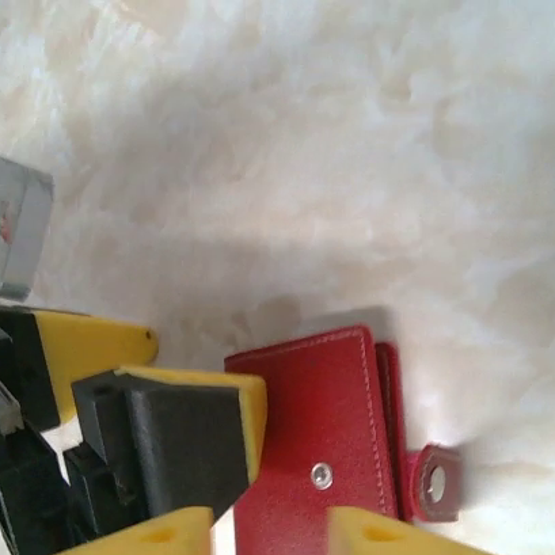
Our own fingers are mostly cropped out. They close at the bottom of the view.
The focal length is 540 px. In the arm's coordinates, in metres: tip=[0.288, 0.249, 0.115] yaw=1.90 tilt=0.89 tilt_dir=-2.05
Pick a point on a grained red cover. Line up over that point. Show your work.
Grained red cover: pixel (326, 417)
Where the gripper would land: (480, 475)
Gap right in the picture: about -0.046 m
Gap up in the picture: about 0.019 m
Picture right, in the arm's axes = (cos(yaw), sin(yaw)) = (cos(1.90), sin(1.90)) = (-0.323, 0.946)
Picture up, in the arm's axes = (-sin(yaw), cos(yaw)) = (-0.946, -0.323)
Move = gap right * picture right + gap up * picture up = -0.046 * (-0.323, 0.946) + 0.019 * (-0.946, -0.323) = (-0.003, -0.050) m
Goal = tip + move = (0.288, 0.249) + (-0.003, -0.050) = (0.285, 0.199) m
Length of the move = sqrt((-0.003)^2 + (-0.050)^2) = 0.050 m
Already lined up (within 0.02 m)? 0.050 >= 0.02, so no
